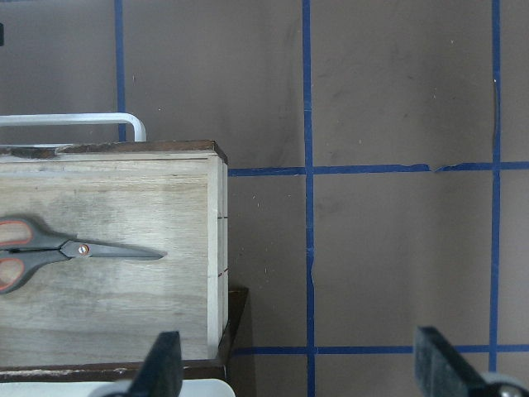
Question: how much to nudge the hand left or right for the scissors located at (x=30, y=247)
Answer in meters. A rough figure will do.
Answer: 0.25 meters left

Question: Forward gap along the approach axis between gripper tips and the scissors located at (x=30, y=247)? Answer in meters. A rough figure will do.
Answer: about 0.22 meters

